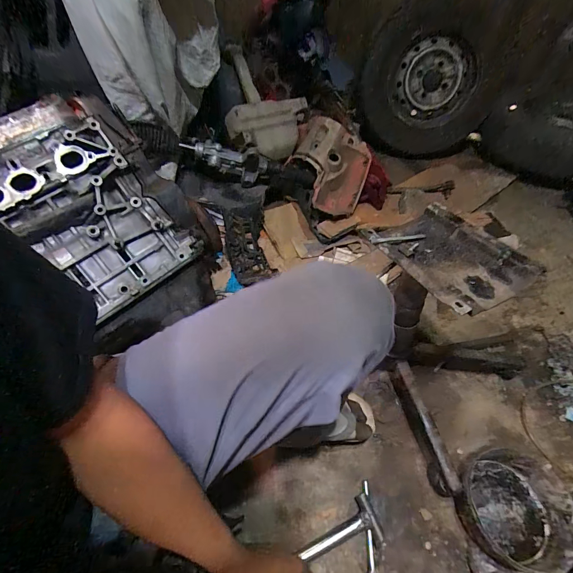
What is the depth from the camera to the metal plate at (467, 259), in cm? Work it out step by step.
Edge pixels: (368, 237), (545, 272)
Real size across the line of sight ≈ 29.9 cm
Apparent size = √((545 - 368)² + (272 - 237)²) = 180 px
Focal length ≈ 330 px
Distance from the camera = focal length · real size / apparent size = 330 · 29.9 / 180 = 54.8 cm
